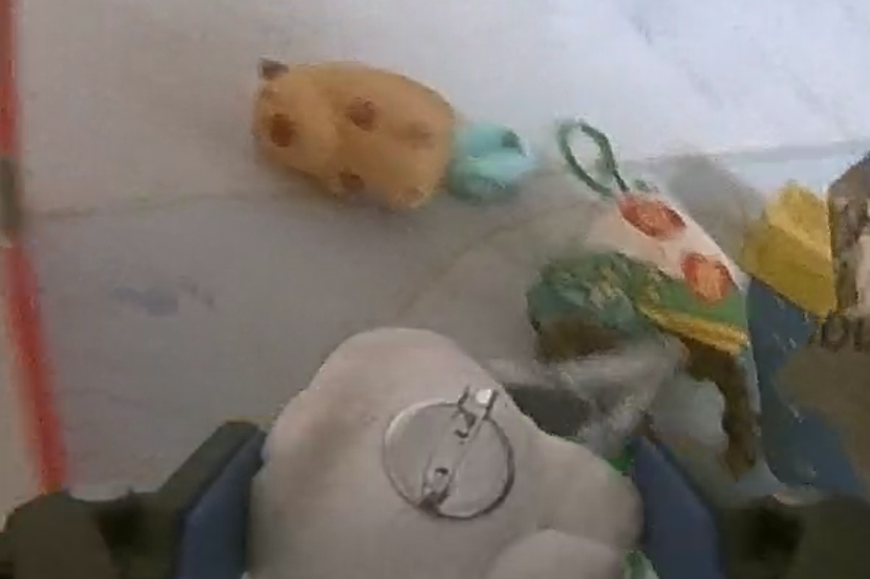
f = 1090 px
1. If the white cloud-shaped badge and the tan spotted plush were towed in a line straight toward the camera, would the tan spotted plush be in front?
No
2. To bring the camera into contact with one of the white cloud-shaped badge or the tan spotted plush, which needs less travel?
The white cloud-shaped badge
3. After releasing the tan spotted plush, which way in the camera image should the wrist move to get to the green patterned pouch, right or left?
Right
4. If you nudge a selection box from the tan spotted plush to the green patterned pouch on this image using arrow keys, do you press right or left?
Right
5. To get rid of the part of the red box near (0,222) with a single half-width crop, which side should I cut away, left or right?
Left
6. If the picture loses rows of pixels from its top, does the tan spotted plush outlast the green patterned pouch?
No
